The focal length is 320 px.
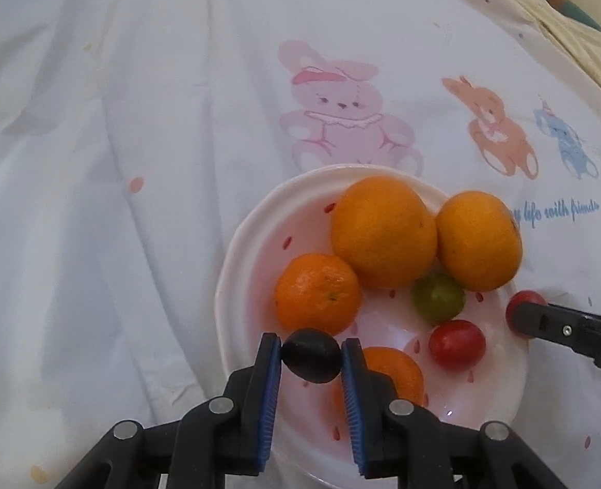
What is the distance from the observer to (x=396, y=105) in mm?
250

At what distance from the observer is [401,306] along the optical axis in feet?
0.612

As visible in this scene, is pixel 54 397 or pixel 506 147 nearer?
pixel 54 397

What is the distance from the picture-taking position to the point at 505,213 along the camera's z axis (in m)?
0.158

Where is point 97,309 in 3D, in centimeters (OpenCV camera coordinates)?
(-10.2, 3.1, 13.3)

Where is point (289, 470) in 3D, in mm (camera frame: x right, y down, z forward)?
(-6, 110, 127)

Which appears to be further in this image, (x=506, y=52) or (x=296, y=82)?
(x=506, y=52)

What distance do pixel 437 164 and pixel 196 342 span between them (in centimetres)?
21.5

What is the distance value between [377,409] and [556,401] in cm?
21.3

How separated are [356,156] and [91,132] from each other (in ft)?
0.620

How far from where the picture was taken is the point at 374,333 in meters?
0.176

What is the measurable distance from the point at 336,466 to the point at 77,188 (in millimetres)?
206

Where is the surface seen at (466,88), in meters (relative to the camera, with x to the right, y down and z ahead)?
(0.181, -0.176, 0.287)

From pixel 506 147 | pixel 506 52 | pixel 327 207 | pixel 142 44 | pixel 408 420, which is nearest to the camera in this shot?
pixel 408 420

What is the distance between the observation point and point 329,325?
144 millimetres

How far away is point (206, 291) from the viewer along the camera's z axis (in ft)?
0.511

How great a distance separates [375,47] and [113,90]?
251mm

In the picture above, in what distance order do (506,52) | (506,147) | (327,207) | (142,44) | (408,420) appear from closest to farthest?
(408,420), (327,207), (142,44), (506,147), (506,52)

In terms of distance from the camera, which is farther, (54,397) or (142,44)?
(142,44)

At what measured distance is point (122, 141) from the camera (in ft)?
0.584

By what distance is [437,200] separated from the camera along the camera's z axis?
205 mm

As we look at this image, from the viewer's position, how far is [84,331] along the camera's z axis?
12.5 cm

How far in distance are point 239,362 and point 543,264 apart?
25.1cm
